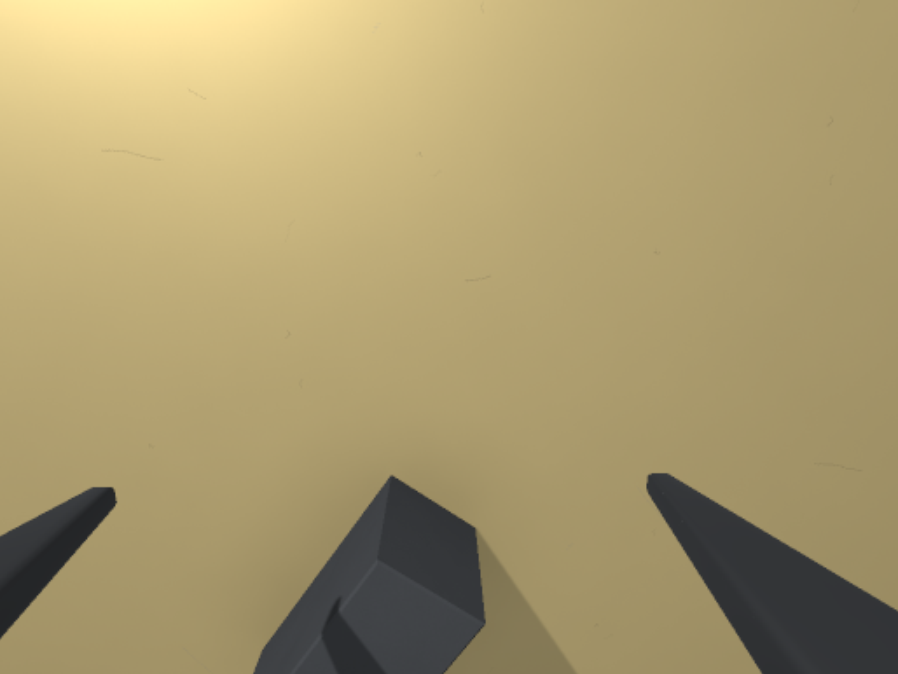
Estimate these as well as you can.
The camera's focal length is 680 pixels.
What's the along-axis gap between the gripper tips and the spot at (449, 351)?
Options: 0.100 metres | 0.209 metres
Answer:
0.100 metres
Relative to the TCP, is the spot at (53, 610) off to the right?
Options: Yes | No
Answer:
No
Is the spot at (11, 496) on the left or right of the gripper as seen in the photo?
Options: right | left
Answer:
left
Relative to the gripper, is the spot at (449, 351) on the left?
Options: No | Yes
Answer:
No
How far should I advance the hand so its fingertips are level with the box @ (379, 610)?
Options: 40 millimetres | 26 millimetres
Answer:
40 millimetres
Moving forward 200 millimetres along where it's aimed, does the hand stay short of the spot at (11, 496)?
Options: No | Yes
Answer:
No
